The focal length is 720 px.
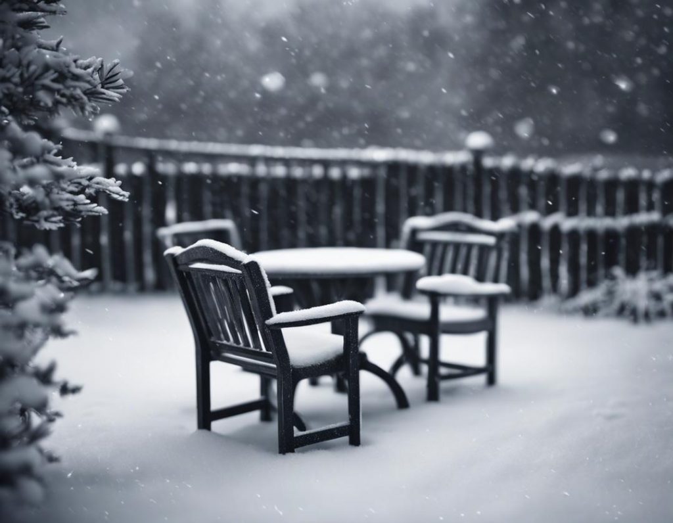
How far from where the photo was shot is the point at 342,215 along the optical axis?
7.80 meters

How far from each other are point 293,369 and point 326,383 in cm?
174

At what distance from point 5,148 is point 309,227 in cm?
548

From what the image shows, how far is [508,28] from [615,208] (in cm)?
937

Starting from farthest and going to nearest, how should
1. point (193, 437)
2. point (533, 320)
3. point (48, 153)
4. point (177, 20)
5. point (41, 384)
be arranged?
point (177, 20), point (533, 320), point (193, 437), point (48, 153), point (41, 384)

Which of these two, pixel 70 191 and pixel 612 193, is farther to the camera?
pixel 612 193

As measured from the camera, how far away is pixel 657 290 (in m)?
6.76

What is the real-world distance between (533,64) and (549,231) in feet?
31.4

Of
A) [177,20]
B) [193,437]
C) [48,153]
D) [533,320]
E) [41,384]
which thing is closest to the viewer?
[41,384]

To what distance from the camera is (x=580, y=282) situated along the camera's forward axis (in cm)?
729

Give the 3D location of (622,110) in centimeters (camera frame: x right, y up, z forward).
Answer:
(645, 341, 1630)

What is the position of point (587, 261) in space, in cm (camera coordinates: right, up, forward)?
(257, 0, 739)

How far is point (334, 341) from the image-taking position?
136 inches

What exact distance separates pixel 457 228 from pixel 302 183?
7.01 ft

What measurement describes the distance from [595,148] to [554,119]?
1.43 metres

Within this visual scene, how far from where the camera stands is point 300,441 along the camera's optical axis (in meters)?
3.21

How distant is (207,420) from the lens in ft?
11.8

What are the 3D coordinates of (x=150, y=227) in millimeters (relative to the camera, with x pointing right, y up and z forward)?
(-2027, 377, 7875)

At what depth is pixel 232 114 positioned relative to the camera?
1688 centimetres

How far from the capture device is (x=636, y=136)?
16828 millimetres

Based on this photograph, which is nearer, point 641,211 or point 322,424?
point 322,424

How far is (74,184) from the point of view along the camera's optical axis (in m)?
2.67

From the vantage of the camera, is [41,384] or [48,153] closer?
[41,384]
